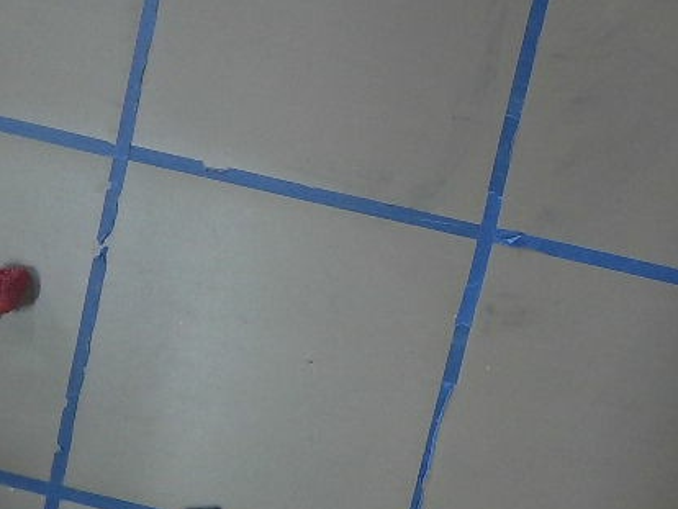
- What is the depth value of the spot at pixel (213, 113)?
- 50.1 cm
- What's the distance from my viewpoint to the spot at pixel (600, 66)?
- 47.1 cm
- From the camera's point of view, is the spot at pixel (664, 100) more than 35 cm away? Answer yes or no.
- yes
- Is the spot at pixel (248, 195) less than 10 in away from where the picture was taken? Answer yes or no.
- no
